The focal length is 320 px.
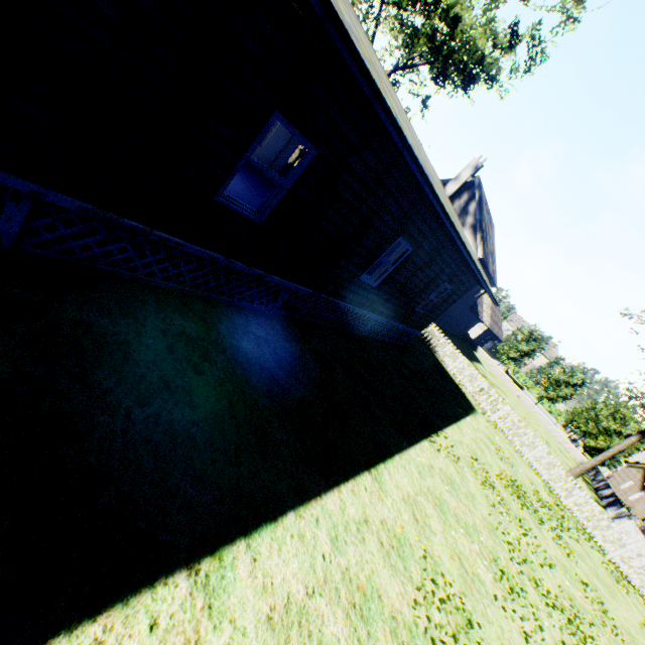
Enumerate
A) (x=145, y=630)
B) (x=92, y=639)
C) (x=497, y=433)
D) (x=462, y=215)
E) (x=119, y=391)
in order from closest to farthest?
(x=92, y=639), (x=145, y=630), (x=119, y=391), (x=497, y=433), (x=462, y=215)

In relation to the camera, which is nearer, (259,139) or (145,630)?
(145,630)

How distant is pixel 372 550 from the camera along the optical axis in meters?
5.01

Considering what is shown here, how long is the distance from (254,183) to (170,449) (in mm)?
12051

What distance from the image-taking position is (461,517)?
781cm

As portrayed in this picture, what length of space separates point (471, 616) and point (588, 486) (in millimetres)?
32640

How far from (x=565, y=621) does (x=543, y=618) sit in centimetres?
134

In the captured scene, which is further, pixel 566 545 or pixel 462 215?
pixel 462 215

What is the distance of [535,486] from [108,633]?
18.1 m

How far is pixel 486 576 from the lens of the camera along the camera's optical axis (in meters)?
6.75

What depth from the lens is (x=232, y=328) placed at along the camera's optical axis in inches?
261

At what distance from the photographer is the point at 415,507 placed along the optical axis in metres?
6.72

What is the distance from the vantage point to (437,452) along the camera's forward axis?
382 inches

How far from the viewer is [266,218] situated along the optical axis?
232 inches

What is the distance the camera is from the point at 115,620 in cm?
255

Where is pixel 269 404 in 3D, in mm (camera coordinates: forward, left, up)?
(5742, 942, -1462)

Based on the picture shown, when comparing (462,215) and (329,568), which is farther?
(462,215)

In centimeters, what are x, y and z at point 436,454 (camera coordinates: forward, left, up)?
(953, -338, -389)

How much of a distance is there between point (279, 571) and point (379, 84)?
20.0 ft

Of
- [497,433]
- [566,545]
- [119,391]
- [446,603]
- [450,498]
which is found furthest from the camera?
[497,433]

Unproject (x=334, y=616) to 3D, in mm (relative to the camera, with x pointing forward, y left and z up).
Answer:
(3836, -138, -3494)

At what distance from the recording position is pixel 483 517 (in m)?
8.70

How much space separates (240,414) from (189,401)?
84 centimetres
